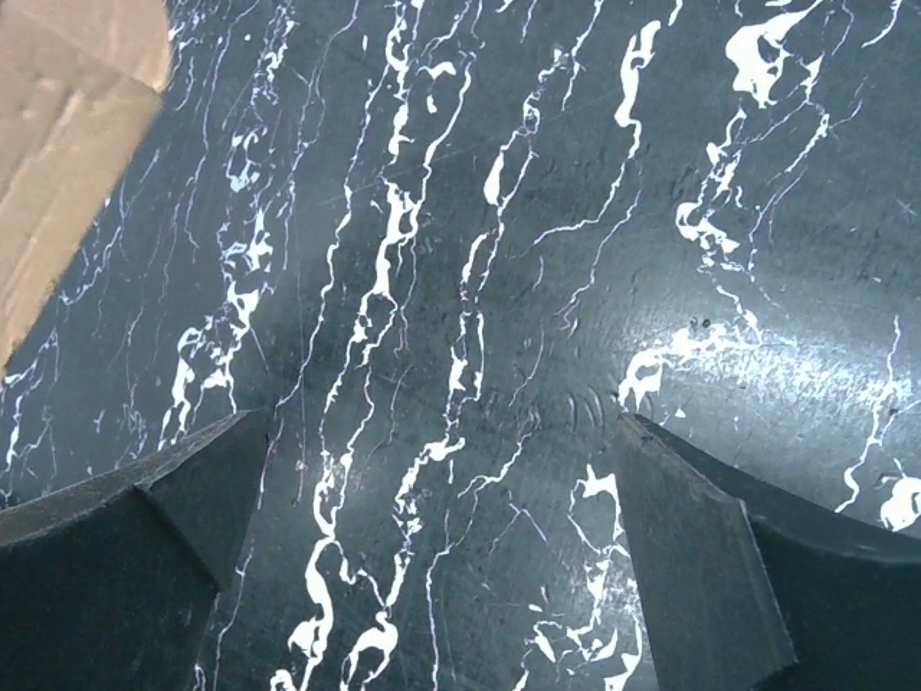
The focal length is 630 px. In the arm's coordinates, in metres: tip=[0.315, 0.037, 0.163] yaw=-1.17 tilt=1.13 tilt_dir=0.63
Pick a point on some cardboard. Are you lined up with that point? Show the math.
Cardboard: at (10, 85)
Going straight down, the gripper lands at: (593, 450)
Offset right in the image ≈ -0.170 m
Offset up in the image ≈ 0.133 m
Image right, in the arm's axes = (cos(yaw), sin(yaw)) = (cos(-1.17), sin(-1.17)) = (0.390, -0.921)
Image up, in the arm's axes = (-sin(yaw), cos(yaw)) = (0.921, 0.390)
Move = offset right × image right + offset up × image up = -0.170 × (0.390, -0.921) + 0.133 × (0.921, 0.390) = (0.056, 0.208) m
New position = tip + move = (0.315, 0.037) + (0.056, 0.208) = (0.371, 0.245) m
Distance to move = √(0.056² + 0.208²) = 0.215 m
Lined up (within 0.02 m)? 0.215 ≥ 0.02, so no
